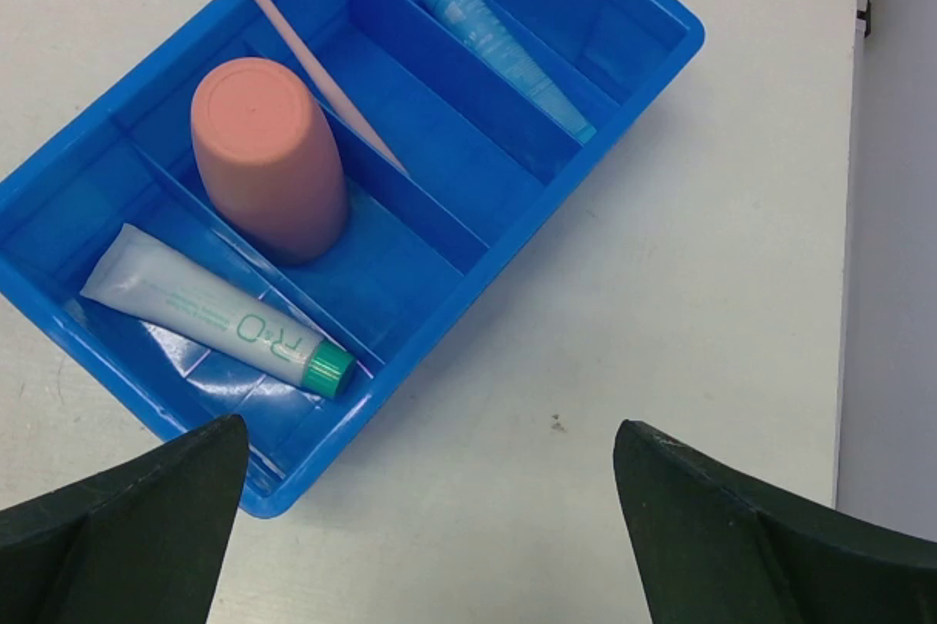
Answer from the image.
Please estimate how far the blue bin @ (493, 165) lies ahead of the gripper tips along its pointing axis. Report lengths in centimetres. Something like 26.2 cm.
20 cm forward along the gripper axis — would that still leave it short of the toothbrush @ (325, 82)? Yes
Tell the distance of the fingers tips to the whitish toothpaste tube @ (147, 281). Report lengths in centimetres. roughly 25.4 cm
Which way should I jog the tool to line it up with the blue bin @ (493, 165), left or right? Right, no doubt.
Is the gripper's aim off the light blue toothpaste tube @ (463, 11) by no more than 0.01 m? No
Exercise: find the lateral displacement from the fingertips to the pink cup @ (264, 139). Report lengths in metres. Estimate: 0.074 m left.
